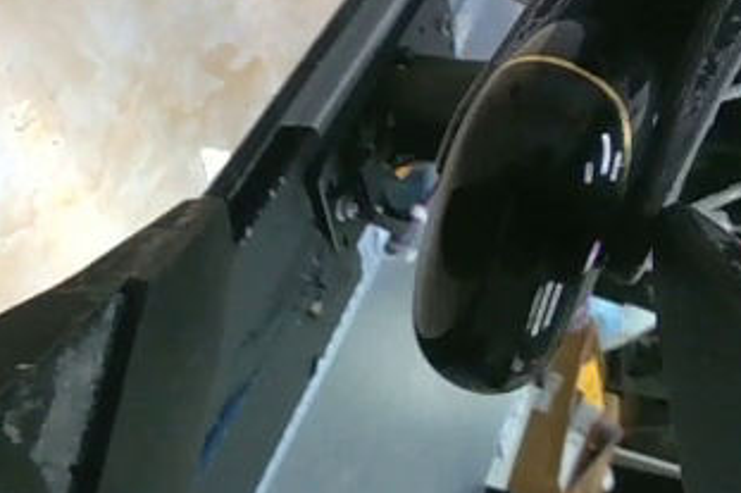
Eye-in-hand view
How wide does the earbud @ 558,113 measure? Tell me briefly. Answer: The width of the earbud @ 558,113 is 2.5 centimetres.
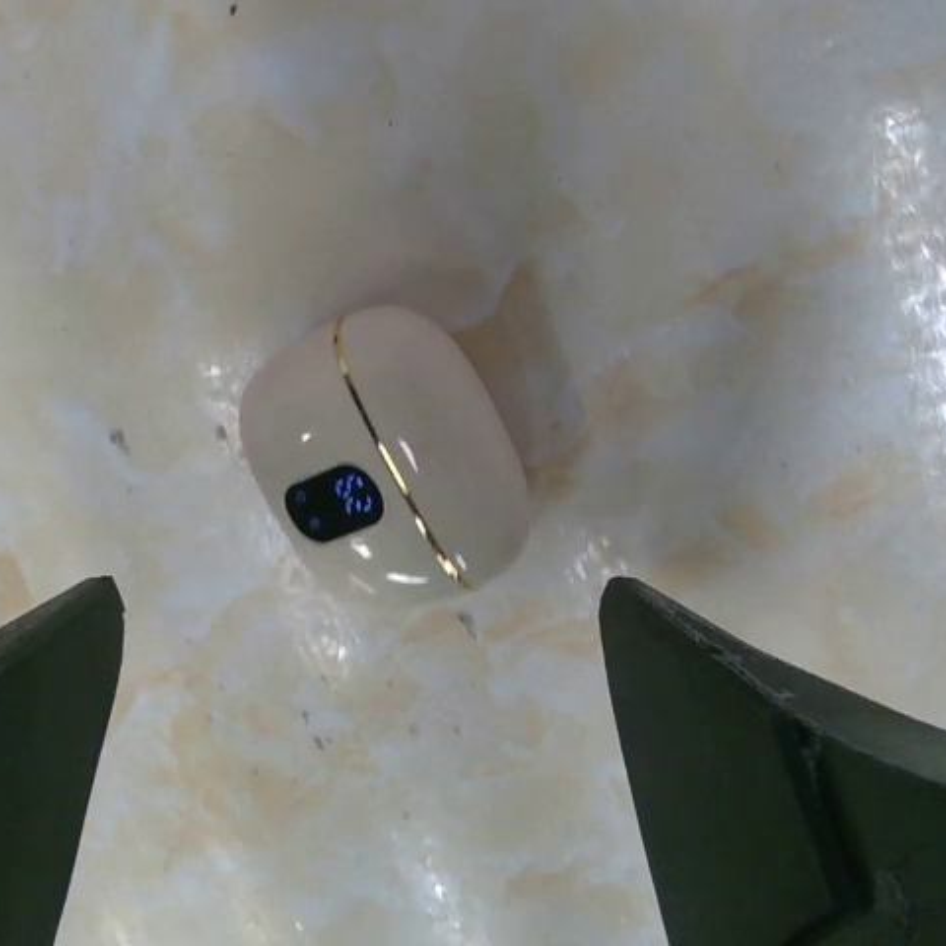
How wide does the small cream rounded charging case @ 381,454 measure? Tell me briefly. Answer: The width of the small cream rounded charging case @ 381,454 is 4.3 centimetres.
